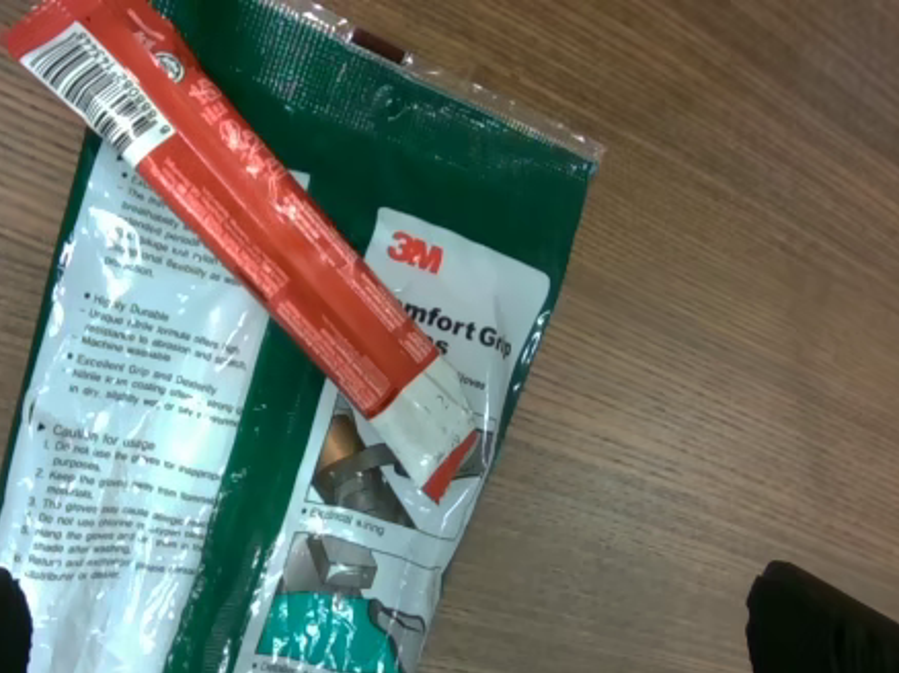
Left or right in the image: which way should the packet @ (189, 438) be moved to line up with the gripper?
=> right
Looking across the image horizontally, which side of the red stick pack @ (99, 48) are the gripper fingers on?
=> right
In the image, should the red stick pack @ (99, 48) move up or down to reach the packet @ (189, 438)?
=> down
